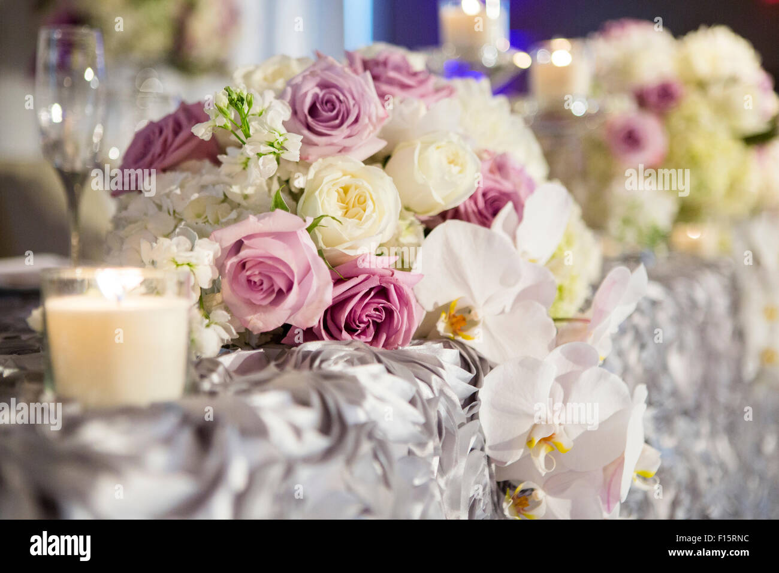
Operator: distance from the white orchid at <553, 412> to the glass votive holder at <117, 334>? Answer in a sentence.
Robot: The white orchid at <553, 412> and the glass votive holder at <117, 334> sit about 27.3 cm from each other.
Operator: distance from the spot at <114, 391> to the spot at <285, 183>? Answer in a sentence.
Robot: The spot at <114, 391> and the spot at <285, 183> sit about 22.3 cm from each other.
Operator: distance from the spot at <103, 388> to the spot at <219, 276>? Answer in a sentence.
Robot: The spot at <103, 388> and the spot at <219, 276> sit about 13.5 cm from each other.
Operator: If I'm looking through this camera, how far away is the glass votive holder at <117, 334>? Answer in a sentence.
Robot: The depth of the glass votive holder at <117, 334> is 54.2 cm.
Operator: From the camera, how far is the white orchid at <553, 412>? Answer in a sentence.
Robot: Along the camera's viewing axis, the white orchid at <553, 412> is 67.5 cm out.
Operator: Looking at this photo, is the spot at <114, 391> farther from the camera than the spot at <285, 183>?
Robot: Nope.
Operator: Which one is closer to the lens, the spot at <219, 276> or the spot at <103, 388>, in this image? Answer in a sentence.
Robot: Checking the spot at <219, 276> against the spot at <103, 388>, the one with less depth is the spot at <103, 388>.
